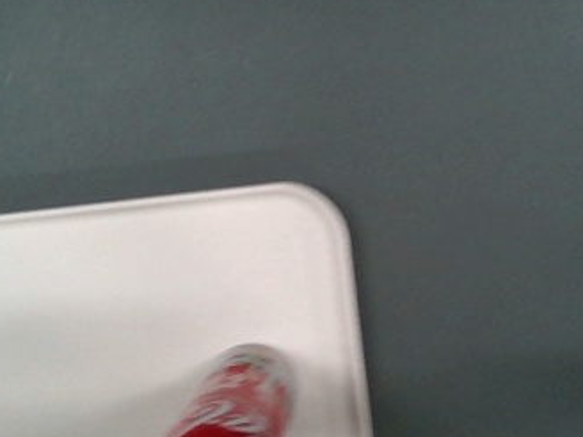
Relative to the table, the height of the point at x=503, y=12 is 0.000 m.
